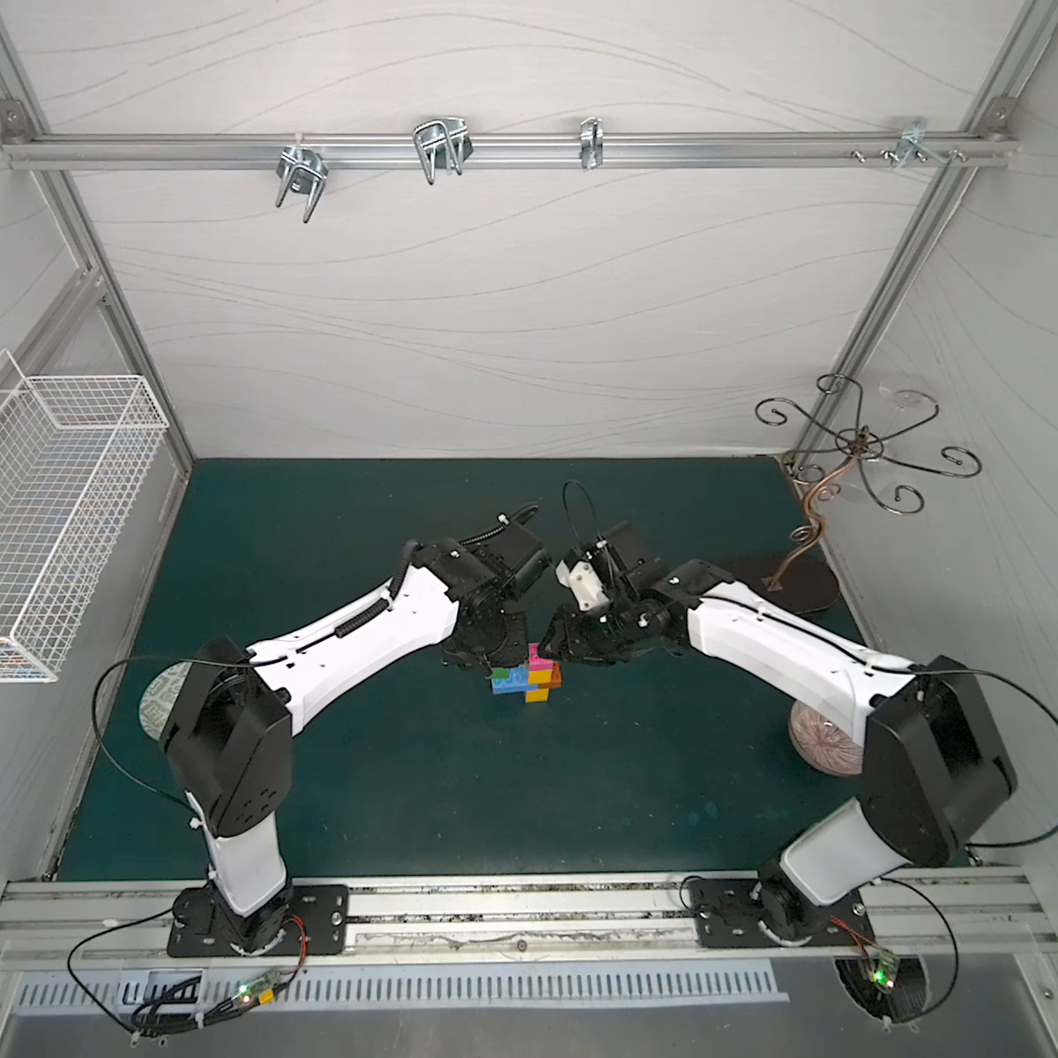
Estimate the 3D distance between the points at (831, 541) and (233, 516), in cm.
108.7
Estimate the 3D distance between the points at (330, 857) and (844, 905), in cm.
62.0
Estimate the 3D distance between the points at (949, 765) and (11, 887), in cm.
99.0
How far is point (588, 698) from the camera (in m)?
0.940
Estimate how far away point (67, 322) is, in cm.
85.8
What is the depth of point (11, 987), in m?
0.711
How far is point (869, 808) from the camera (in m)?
0.488
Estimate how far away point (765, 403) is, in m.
0.858
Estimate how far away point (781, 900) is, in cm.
65.9
